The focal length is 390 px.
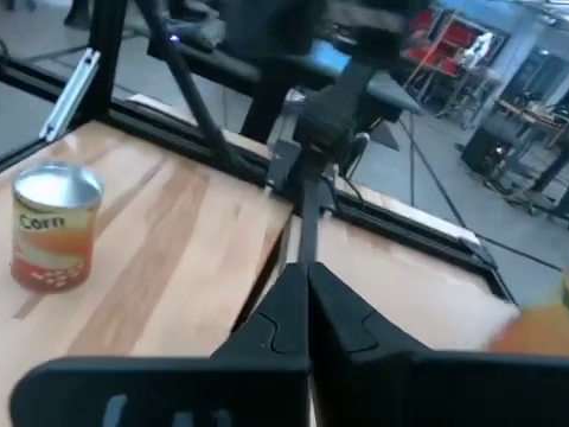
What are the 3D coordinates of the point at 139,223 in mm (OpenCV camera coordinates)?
(-174, 12, 447)

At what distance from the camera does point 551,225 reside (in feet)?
12.34

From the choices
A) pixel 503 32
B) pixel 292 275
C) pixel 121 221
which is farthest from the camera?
pixel 503 32

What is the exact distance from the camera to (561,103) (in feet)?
13.47

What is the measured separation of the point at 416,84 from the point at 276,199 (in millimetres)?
4772

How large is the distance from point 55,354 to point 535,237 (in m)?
3.75

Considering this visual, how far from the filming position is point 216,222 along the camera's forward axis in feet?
1.68

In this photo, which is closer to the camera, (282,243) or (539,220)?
(282,243)

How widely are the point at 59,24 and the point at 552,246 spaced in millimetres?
4652

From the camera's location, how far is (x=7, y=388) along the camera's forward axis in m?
0.25

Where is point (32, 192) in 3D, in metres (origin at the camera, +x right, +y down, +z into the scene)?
(-0.194, -0.016, 0.280)

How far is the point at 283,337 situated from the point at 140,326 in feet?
1.02

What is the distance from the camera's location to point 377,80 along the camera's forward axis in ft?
3.75

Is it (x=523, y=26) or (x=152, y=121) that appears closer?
(x=152, y=121)

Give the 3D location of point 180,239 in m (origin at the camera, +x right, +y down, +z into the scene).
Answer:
(-0.126, 0.031, 0.455)

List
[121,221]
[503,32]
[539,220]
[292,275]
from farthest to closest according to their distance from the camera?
[503,32], [539,220], [121,221], [292,275]

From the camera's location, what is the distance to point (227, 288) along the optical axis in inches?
16.56

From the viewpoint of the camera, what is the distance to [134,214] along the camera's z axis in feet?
1.50

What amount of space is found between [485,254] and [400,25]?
0.60 meters

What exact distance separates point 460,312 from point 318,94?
15.27 inches

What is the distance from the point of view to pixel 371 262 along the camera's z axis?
58.9cm

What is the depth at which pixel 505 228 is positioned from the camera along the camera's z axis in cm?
318.6

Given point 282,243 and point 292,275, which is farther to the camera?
point 282,243
